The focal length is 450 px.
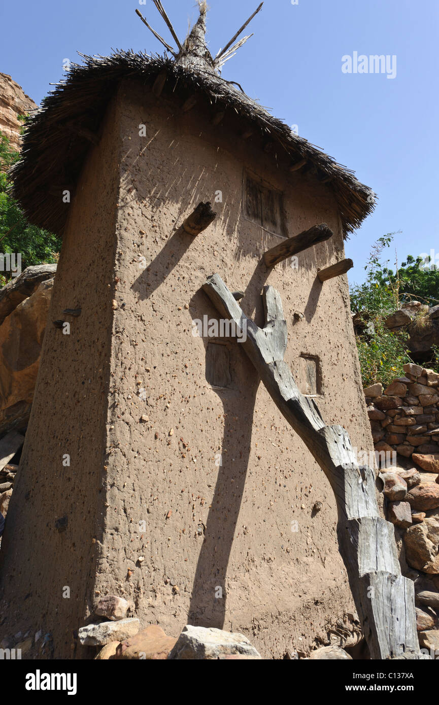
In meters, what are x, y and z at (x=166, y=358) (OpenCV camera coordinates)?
(-0.40, 0.04, 3.38)

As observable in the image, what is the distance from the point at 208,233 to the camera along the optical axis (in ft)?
13.1

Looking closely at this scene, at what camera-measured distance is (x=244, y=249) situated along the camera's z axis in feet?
14.0

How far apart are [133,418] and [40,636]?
1572mm

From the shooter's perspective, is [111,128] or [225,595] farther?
[111,128]

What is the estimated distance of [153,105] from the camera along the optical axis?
3.94 meters

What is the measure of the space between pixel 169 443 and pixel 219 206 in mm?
2253

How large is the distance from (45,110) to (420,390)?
545 centimetres

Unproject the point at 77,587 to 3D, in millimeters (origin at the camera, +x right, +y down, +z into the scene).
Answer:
(-894, 1485, 2834)

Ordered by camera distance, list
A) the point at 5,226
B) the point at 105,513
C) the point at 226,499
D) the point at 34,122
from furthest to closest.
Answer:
the point at 5,226
the point at 34,122
the point at 226,499
the point at 105,513

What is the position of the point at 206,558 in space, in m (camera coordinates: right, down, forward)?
(-0.09, 1.46, 3.19)

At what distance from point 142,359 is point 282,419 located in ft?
4.81

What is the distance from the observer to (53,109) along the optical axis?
152 inches

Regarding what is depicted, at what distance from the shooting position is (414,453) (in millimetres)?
5883

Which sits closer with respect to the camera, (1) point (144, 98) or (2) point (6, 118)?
(1) point (144, 98)

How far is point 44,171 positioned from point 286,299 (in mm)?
2775

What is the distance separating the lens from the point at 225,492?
3.43 metres

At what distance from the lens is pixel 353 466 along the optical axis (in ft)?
10.1

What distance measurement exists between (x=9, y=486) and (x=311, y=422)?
4535mm

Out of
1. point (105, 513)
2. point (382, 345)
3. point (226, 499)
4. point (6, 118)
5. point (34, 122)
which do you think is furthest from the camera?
point (6, 118)

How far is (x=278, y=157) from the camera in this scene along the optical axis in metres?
4.81

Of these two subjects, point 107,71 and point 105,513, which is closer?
point 105,513

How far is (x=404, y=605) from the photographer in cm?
253
